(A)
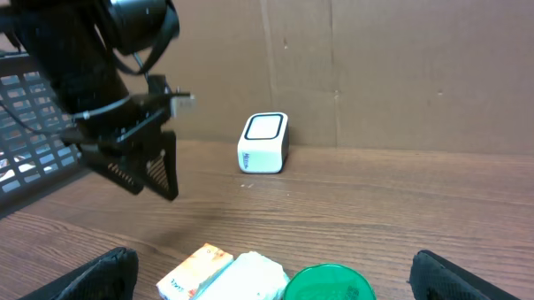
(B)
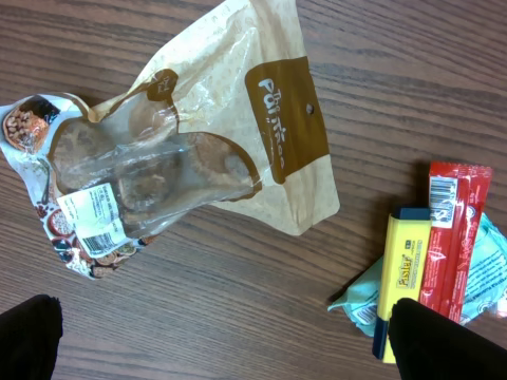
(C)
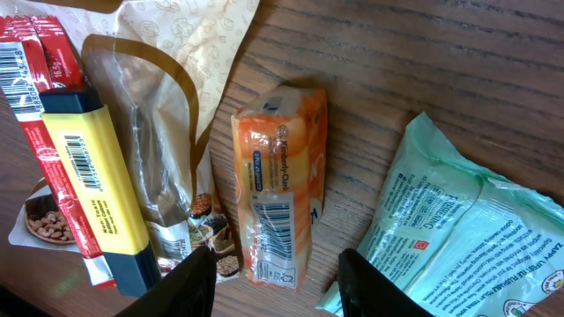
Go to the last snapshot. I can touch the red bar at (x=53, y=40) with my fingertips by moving 9.5 cm to the left, 6.7 cm up and 5.5 cm forward.
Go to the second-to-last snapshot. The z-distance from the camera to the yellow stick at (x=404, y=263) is 22.3 cm.
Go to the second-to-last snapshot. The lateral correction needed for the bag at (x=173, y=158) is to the left.
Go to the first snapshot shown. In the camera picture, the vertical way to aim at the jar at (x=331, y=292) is down.
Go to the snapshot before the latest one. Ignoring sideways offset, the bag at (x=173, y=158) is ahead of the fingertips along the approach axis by 13.2 cm.
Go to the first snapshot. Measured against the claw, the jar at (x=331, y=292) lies right.
